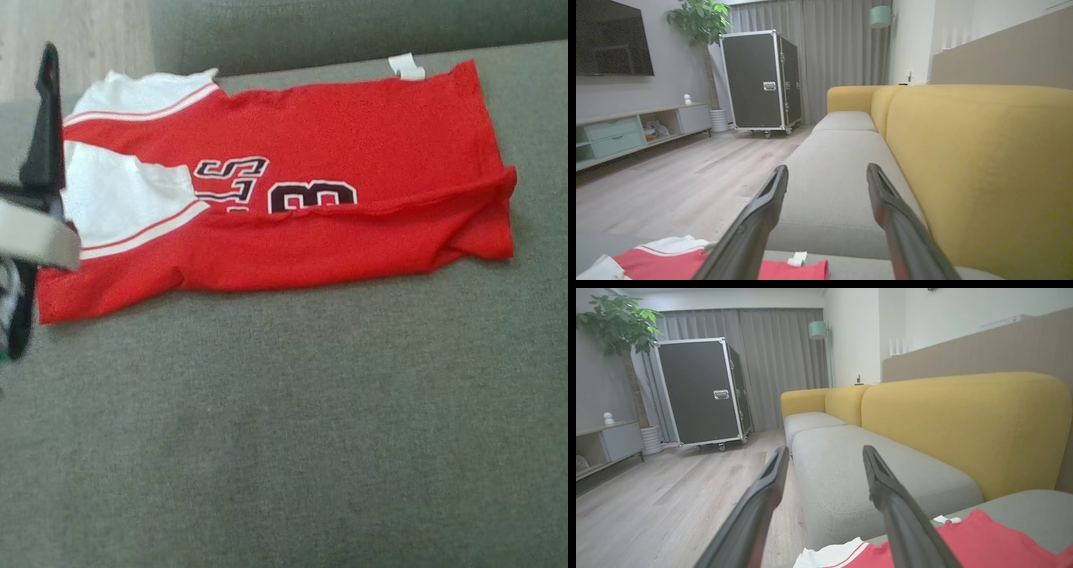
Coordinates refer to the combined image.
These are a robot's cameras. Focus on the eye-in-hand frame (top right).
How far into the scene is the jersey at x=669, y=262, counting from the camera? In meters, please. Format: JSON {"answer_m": 0.337}
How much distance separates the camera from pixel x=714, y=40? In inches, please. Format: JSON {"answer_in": 109.4}
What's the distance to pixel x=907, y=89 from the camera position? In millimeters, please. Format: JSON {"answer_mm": 1189}
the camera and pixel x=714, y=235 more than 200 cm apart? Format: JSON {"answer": false}
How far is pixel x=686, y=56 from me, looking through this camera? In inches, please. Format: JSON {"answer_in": 112.8}
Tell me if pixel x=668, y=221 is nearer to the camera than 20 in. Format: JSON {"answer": false}
